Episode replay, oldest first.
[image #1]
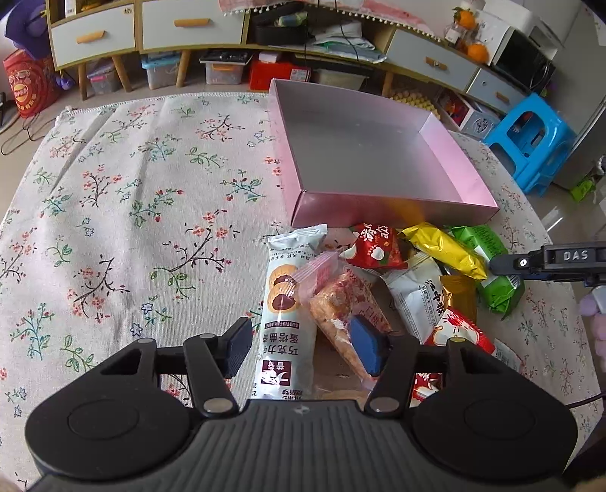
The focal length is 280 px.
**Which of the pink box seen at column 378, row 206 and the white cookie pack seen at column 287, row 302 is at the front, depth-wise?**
In the depth comparison of the pink box seen at column 378, row 206 and the white cookie pack seen at column 287, row 302, the closer one is the white cookie pack.

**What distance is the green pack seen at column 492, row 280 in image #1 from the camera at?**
From the lens, the green pack seen at column 492, row 280 in image #1 is about 22.8 cm away.

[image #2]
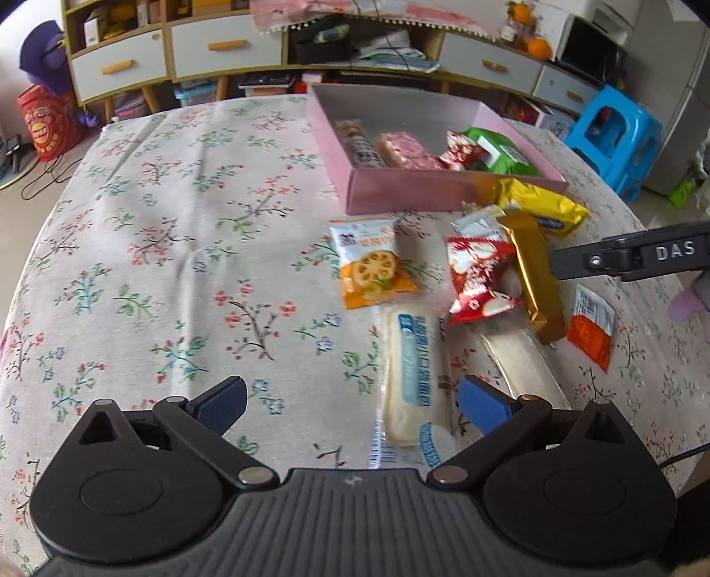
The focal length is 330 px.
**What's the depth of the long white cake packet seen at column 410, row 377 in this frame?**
The image puts the long white cake packet seen at column 410, row 377 at a depth of 16.4 cm.

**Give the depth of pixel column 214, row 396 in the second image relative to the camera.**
The camera is separated from pixel column 214, row 396 in the second image by 10.3 cm.

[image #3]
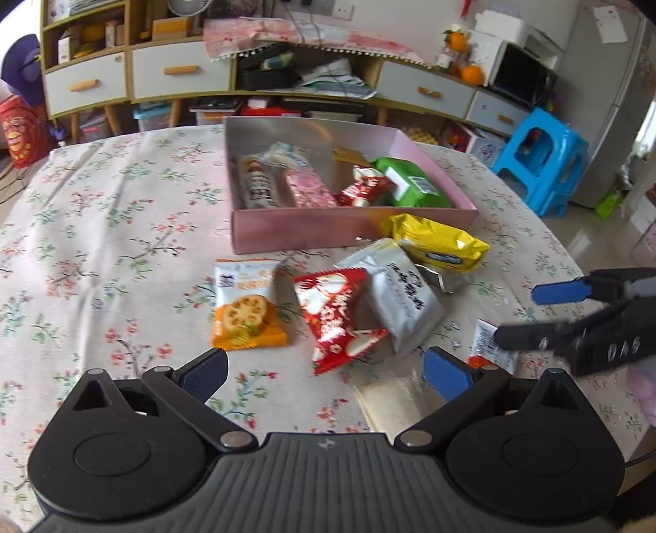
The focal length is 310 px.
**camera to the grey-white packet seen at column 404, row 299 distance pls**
The grey-white packet seen at column 404, row 299 is at a depth of 21.6 cm.

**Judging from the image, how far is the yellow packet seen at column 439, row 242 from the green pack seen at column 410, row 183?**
The direct distance between the yellow packet seen at column 439, row 242 and the green pack seen at column 410, row 183 works out to 10.0 cm.

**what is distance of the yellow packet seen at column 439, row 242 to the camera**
By my estimate, the yellow packet seen at column 439, row 242 is 22.1 cm from the camera.

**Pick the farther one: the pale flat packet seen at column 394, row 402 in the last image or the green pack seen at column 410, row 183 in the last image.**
Comparing the green pack seen at column 410, row 183 in the last image and the pale flat packet seen at column 394, row 402 in the last image, the more distant object is the green pack.

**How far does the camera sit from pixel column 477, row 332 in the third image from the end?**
From the lens, pixel column 477, row 332 in the third image from the end is about 17.2 cm away.

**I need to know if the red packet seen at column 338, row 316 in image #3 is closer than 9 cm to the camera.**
No.

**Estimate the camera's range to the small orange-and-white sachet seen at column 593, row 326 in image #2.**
The distance from the camera to the small orange-and-white sachet seen at column 593, row 326 in image #2 is 21.6 cm.

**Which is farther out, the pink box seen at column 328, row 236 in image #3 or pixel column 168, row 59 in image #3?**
Of the pink box seen at column 328, row 236 in image #3 and pixel column 168, row 59 in image #3, the one with the larger depth is pixel column 168, row 59 in image #3.

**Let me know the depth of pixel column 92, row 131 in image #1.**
Looking through the camera, pixel column 92, row 131 in image #1 is about 25.1 cm away.

